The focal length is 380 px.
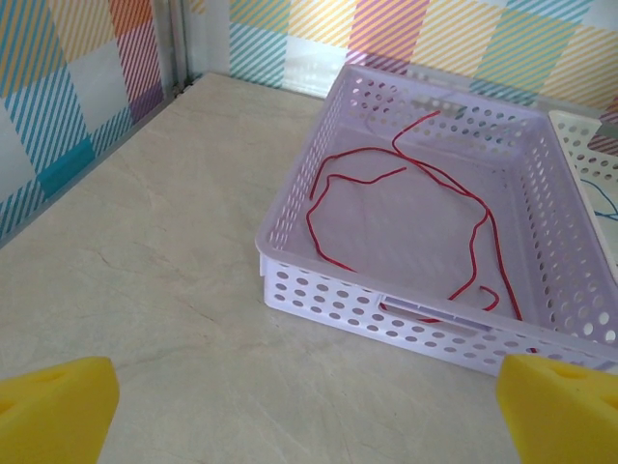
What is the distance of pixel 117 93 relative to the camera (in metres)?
0.49

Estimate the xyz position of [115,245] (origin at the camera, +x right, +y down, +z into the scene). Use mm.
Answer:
(-167, 10, 336)

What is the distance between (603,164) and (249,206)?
44.7 centimetres

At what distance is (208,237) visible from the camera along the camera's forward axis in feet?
1.17

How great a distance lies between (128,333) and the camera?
28.1 cm

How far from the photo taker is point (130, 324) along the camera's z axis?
287 millimetres

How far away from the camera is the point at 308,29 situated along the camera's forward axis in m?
0.52

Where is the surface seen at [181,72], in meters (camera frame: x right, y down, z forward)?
(-0.191, -0.250, 0.588)

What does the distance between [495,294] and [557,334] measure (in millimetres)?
98

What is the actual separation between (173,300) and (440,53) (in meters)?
0.45

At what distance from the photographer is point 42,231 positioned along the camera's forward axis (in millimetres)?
335

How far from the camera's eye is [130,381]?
0.847 feet

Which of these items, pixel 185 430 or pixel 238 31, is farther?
pixel 238 31

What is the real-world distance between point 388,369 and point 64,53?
442mm

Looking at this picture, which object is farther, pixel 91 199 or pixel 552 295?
pixel 91 199

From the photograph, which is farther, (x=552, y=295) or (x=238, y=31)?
(x=238, y=31)

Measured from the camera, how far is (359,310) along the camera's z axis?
278mm
